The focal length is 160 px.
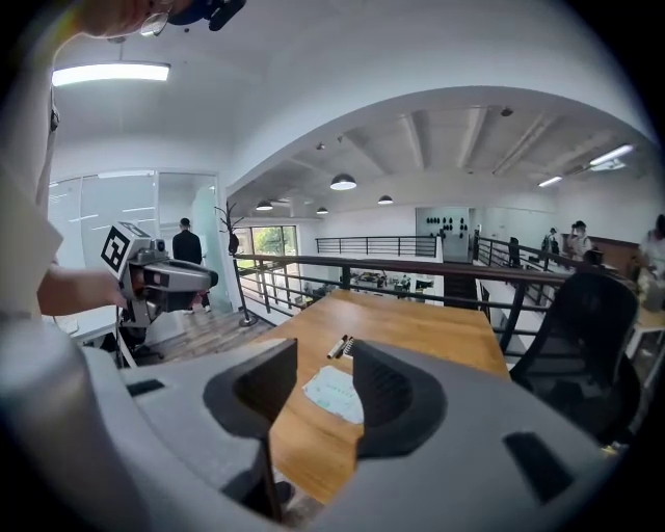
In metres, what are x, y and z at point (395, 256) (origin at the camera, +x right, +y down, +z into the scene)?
(2.747, -0.347, 5.886)

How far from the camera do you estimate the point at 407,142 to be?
3.17 metres

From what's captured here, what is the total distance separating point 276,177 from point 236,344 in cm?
495.9

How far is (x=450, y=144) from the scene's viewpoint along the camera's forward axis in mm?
2873

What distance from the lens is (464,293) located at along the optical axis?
129.81 inches

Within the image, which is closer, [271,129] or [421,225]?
[271,129]

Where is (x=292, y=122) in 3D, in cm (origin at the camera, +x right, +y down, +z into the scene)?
(-34.9, -149.4, 128.0)

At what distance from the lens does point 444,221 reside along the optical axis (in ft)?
16.86

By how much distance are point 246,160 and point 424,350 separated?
2712mm

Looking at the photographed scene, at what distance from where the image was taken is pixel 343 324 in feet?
2.51

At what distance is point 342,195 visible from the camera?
20.462 feet

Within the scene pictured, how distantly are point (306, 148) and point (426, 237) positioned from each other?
220.31 inches

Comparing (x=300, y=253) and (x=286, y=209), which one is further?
(x=300, y=253)

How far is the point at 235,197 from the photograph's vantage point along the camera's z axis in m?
4.39

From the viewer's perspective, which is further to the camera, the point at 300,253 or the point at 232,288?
the point at 300,253

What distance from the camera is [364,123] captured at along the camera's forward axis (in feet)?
3.46

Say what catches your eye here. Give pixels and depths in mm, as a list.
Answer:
- pack (336, 395): 359 mm

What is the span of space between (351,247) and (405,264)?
5.92 meters
